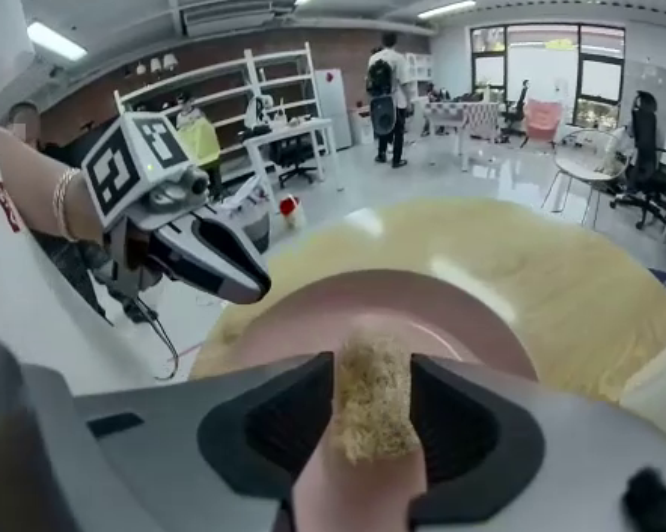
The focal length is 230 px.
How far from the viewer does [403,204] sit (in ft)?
1.280

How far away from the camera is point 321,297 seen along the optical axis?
9.17 inches

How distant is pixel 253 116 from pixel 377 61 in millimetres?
1544

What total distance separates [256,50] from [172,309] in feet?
13.225

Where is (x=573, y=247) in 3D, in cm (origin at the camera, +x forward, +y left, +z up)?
(20.9, -32.5, 1.7)

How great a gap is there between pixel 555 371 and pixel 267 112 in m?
3.035

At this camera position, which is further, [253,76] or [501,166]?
[253,76]

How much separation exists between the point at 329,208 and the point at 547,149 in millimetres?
3867

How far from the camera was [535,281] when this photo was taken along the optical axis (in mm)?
200

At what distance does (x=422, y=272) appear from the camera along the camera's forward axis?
0.848ft

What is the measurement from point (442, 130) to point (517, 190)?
10.013ft

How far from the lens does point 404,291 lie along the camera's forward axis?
0.716 feet

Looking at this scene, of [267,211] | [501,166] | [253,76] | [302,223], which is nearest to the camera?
[267,211]

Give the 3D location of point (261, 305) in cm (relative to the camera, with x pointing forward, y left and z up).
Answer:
(28.3, 8.9, -4.9)

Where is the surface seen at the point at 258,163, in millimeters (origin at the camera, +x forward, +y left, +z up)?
(1887, 682, 891)

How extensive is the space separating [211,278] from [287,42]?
4689 millimetres

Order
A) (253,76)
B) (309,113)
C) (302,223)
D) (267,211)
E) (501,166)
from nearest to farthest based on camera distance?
(267,211) → (302,223) → (501,166) → (253,76) → (309,113)

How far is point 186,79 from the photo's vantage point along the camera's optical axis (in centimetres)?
247.0

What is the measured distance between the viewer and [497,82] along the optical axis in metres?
3.065

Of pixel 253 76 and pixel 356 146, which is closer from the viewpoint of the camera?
pixel 253 76

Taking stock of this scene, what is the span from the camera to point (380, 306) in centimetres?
22.4

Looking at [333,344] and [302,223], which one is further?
[302,223]

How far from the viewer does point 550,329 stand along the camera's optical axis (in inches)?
6.20
